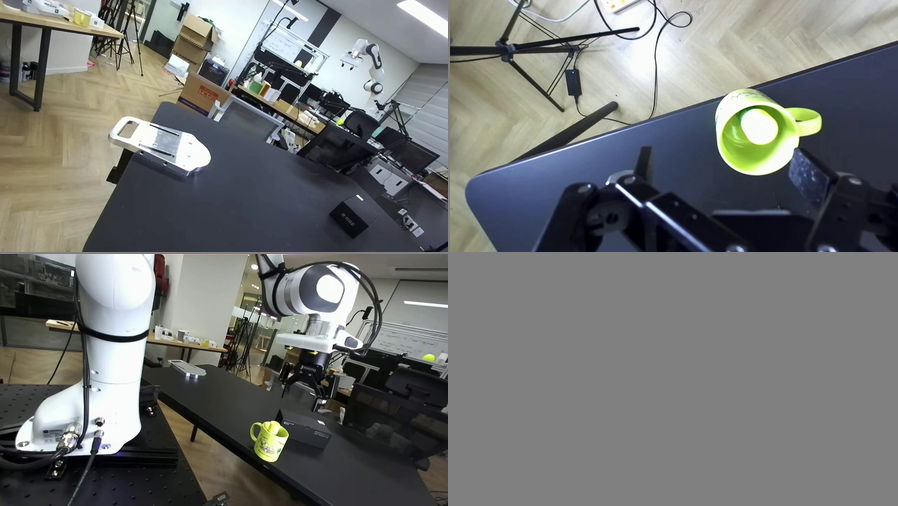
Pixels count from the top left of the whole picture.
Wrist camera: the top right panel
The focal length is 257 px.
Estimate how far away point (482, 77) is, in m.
1.236
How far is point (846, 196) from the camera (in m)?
0.099
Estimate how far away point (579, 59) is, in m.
1.149
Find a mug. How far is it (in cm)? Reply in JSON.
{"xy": [747, 158], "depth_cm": 31.2}
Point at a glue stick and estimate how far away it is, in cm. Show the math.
Pixel: (759, 127)
Edge pixels: (750, 108), (768, 143)
Size in pixels = sqrt((768 - 750)^2 + (143 - 108)^2) = 39 px
Actual size ≈ 4.1 cm
Depth = focal length * actual size / size in pixels = 257 * 4.1 / 39 = 27.0 cm
